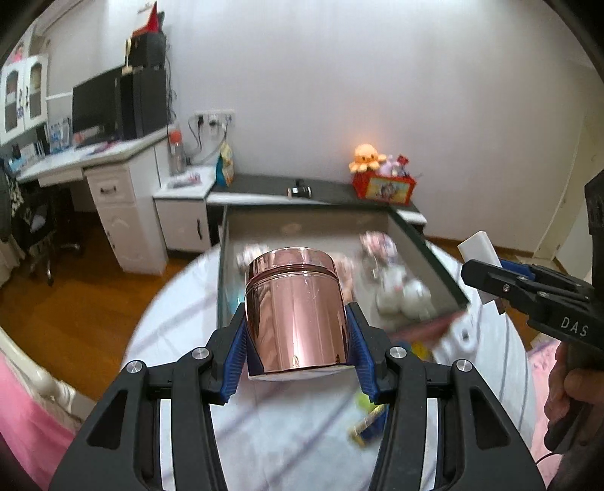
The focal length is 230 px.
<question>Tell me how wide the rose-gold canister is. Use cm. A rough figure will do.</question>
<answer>around 4 centimeters</answer>
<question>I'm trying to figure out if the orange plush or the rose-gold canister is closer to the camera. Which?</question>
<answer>the rose-gold canister</answer>
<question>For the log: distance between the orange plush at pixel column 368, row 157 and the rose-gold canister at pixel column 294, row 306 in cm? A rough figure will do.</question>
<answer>around 122 centimeters</answer>
